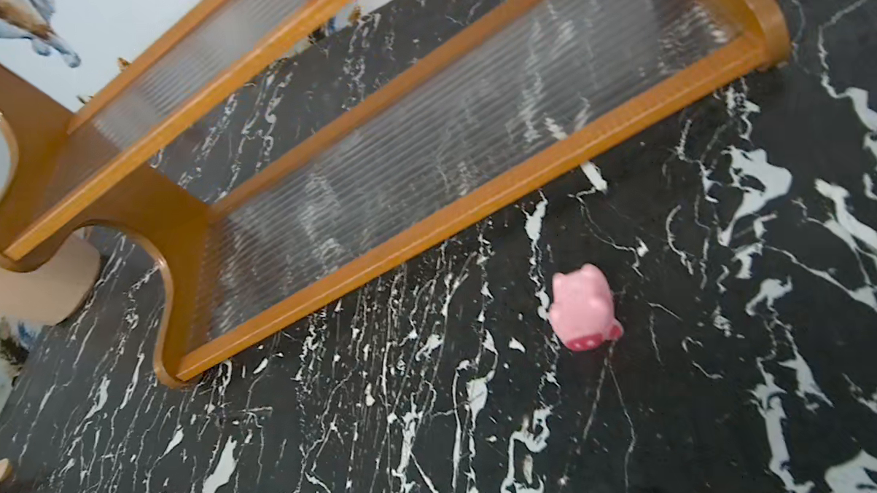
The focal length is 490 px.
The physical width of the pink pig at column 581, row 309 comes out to 3.3 cm.
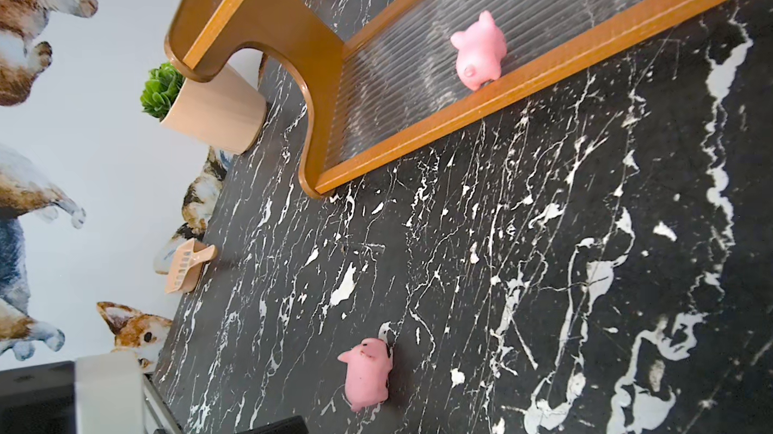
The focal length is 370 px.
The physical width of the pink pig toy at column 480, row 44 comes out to 3.5 cm.
